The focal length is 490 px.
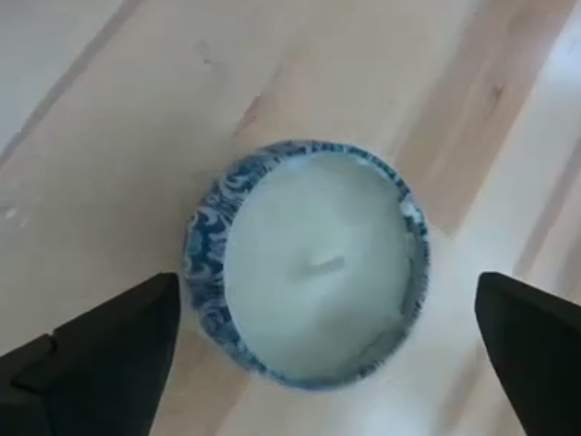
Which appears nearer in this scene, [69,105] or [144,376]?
[144,376]

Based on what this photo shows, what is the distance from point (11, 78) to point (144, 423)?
0.426 feet

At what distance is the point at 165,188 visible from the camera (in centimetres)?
18.3

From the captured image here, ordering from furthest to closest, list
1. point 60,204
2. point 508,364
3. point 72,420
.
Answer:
point 60,204 → point 508,364 → point 72,420

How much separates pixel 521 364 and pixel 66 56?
168 millimetres

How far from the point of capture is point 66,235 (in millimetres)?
167

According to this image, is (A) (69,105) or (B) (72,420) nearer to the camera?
(B) (72,420)

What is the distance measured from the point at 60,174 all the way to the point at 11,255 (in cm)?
3.1

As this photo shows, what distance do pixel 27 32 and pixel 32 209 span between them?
0.199 ft

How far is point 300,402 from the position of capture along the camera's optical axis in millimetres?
201

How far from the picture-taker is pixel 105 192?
173 mm

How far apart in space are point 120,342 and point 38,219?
0.105m

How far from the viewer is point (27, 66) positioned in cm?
16.3

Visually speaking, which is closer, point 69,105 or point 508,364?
point 508,364

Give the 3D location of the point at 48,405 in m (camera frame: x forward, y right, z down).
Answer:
(0.059, -0.030, 0.023)

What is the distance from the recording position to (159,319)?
0.306 feet

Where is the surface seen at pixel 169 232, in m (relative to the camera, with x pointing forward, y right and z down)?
(0.182, -0.045, 0.006)

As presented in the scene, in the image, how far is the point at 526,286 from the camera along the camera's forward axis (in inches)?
3.81

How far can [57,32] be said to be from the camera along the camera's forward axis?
0.553ft

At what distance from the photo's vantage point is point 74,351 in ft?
0.225

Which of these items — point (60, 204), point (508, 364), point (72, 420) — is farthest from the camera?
point (60, 204)

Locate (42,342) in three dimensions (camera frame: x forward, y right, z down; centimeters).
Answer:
(7.2, -3.7, 1.9)

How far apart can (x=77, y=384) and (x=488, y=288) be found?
81mm
